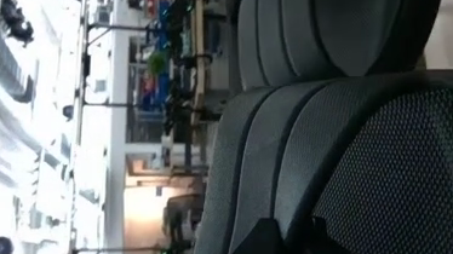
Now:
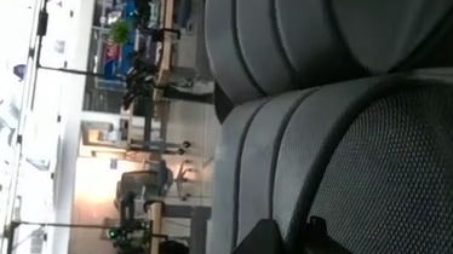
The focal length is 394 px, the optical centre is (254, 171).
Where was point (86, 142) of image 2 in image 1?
[132, 172]
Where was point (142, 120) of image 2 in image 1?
[182, 146]
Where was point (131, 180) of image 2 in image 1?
[176, 206]
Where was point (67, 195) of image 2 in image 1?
[117, 225]
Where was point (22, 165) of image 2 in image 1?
[76, 198]
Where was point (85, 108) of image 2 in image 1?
[128, 140]
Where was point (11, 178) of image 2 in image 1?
[67, 211]
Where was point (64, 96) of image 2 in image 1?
[108, 131]
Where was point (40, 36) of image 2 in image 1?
[84, 77]
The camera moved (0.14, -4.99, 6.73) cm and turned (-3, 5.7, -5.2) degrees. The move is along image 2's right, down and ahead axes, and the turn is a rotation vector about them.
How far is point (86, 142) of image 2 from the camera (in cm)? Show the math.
Same point in image 1: (132, 172)
Lens distortion: small
Without the rotation = (132, 172) rotated by (3, -5.7, 5.2) degrees = (89, 138)
Shift in y = 138 - 142 = -4 px, too small to triangulate
Depth ≈ 366.7 cm
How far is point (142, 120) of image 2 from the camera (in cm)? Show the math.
Same point in image 1: (182, 146)
Lens distortion: small
Without the rotation = (182, 146) rotated by (3, -5.7, 5.2) degrees = (144, 116)
Shift in y = 116 - 120 = -4 px, too small to triangulate
Depth ≈ 377.3 cm
